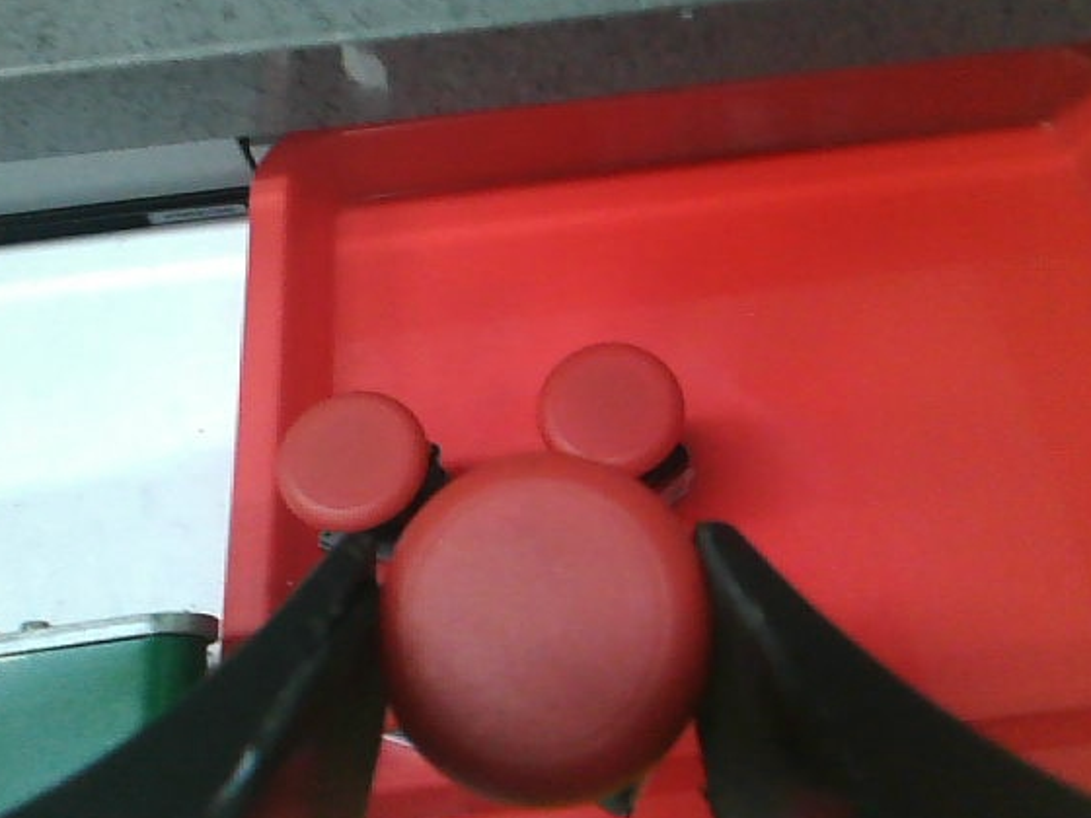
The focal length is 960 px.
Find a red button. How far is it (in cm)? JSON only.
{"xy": [546, 612], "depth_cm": 9.9}
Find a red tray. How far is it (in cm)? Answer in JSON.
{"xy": [889, 271], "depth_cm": 34.8}
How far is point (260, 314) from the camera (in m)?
0.324
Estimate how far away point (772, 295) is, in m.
0.346
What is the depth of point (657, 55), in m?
0.312
